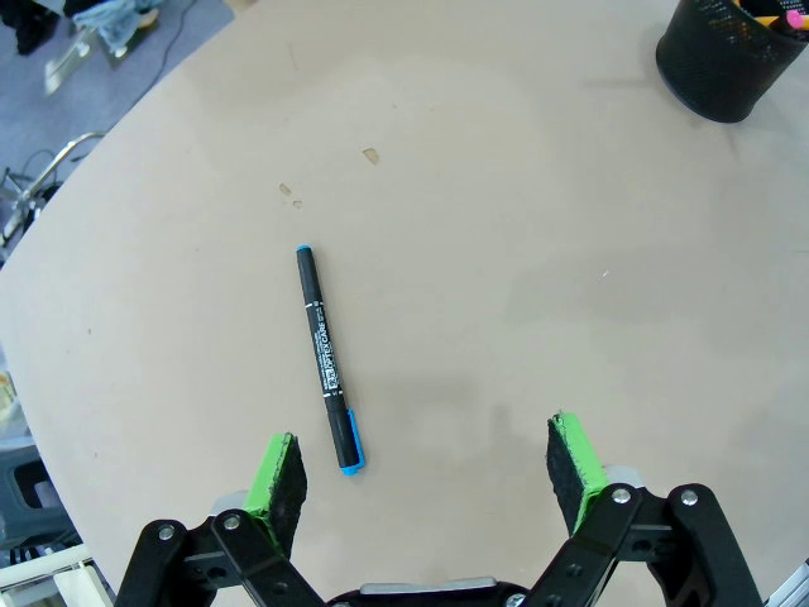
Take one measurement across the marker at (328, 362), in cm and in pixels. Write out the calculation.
Physical span ≈ 13.2 cm
Edges: (302, 245), (354, 473)
Span in the image = sqrt((354 - 302)^2 + (473 - 245)^2) = 234 px
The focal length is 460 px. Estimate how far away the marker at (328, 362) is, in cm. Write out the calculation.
Distance from the camera = focal length * physical span / span in the image = 460 * 13.2 / 234 = 25.9 cm
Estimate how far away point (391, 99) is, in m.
0.268
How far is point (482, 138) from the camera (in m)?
0.255
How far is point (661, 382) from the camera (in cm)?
22.5
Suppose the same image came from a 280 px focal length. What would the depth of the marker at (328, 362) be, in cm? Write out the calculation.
Distance from the camera = focal length * physical span / span in the image = 280 * 13.2 / 234 = 15.8 cm
